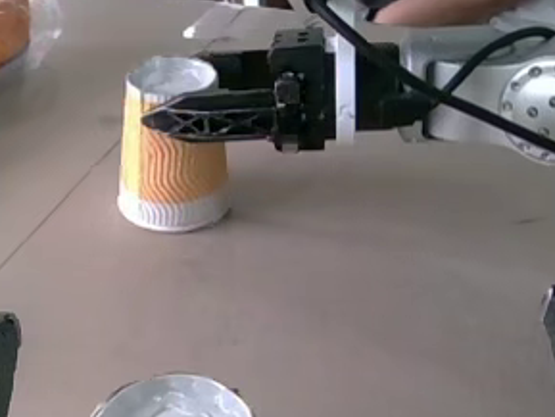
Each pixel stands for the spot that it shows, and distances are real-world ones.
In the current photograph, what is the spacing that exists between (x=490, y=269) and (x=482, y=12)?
60.1 cm

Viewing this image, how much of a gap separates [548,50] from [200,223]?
210 mm

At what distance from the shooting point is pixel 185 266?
43.1cm

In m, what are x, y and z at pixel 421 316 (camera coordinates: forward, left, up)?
(0.404, -0.075, -0.057)

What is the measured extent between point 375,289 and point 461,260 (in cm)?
6.0

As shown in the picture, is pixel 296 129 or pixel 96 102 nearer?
pixel 296 129

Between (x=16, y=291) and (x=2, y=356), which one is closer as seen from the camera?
(x=2, y=356)

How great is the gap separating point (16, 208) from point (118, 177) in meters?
0.071

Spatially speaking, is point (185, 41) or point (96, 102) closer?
point (96, 102)

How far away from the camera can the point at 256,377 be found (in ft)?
1.180

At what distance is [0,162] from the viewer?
20.00 inches

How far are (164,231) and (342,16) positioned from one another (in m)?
0.162

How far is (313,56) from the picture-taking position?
1.282 ft

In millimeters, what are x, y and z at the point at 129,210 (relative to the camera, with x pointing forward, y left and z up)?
(461, 91, -2)

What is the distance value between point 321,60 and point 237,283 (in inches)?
4.98

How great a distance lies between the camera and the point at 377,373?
1.206 feet

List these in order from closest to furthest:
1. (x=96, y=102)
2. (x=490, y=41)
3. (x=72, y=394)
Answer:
1. (x=72, y=394)
2. (x=490, y=41)
3. (x=96, y=102)

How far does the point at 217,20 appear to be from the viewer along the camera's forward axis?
0.746m

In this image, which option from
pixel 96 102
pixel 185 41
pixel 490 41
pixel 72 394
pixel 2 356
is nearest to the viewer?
pixel 2 356

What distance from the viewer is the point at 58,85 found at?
1.990 ft

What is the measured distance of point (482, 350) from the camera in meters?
0.385

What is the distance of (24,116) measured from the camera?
1.840 feet

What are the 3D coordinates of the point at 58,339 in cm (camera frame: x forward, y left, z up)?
(37.3, 11.1, -6.6)
